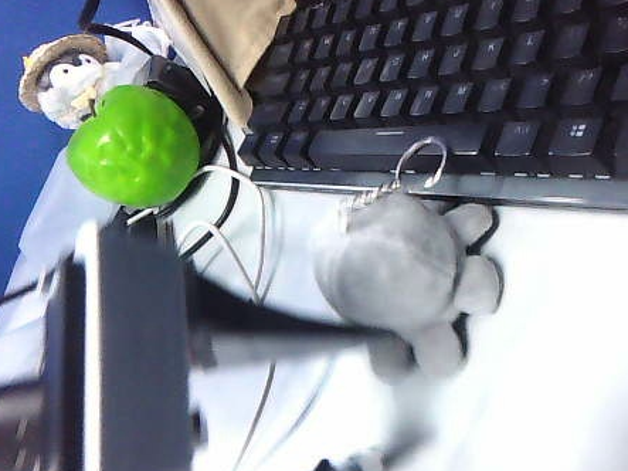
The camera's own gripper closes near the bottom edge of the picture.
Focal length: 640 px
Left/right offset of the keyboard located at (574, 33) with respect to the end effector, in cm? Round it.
right 7 centimetres
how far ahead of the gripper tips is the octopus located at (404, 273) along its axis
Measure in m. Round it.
~0.13 metres
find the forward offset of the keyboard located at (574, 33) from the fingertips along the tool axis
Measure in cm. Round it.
~17 centimetres
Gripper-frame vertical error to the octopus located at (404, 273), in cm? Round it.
down 6 centimetres
